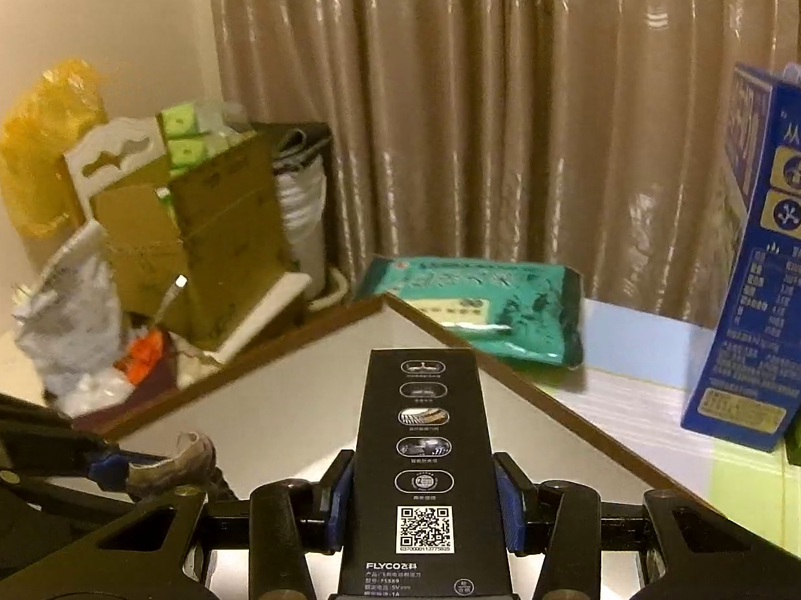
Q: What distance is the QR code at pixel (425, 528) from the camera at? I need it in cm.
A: 10.4 centimeters.
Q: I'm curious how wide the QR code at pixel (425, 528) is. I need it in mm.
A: 13 millimeters.
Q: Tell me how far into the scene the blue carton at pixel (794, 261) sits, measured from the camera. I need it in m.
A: 0.237 meters.
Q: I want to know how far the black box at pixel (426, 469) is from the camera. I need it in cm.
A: 12.0 centimeters.
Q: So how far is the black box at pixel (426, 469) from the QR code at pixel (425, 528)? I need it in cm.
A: 1.9 centimeters.
